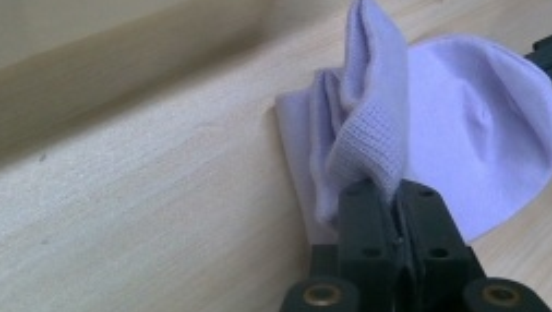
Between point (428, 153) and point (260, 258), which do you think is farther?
point (428, 153)

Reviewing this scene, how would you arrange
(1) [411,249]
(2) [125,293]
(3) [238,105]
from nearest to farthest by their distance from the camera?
(1) [411,249] < (2) [125,293] < (3) [238,105]

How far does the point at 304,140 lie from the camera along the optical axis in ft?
0.55

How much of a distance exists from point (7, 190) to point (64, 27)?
1.91 inches

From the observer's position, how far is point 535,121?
0.556 ft

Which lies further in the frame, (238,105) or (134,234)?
(238,105)

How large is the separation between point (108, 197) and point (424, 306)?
10.7 centimetres

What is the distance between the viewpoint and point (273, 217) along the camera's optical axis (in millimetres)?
165

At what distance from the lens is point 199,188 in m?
0.16

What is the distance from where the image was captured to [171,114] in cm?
16.3

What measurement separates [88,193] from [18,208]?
1.8 centimetres

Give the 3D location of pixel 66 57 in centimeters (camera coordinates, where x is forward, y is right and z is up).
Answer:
(15.7, -6.3, 3.0)

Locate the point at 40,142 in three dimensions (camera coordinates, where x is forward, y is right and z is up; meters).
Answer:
(0.148, -0.068, 0.003)

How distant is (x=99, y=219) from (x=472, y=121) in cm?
14.0

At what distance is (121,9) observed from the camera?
0.15m

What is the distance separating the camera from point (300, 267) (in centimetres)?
16.3

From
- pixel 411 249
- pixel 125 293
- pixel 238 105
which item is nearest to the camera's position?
pixel 411 249

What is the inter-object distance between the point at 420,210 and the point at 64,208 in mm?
105

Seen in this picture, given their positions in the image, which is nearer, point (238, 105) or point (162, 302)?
point (162, 302)

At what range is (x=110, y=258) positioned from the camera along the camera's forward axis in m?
0.15

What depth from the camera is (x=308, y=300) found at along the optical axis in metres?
0.07

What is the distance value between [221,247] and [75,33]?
0.256 ft

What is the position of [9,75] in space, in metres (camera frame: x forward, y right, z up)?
(0.151, -0.076, 0.023)
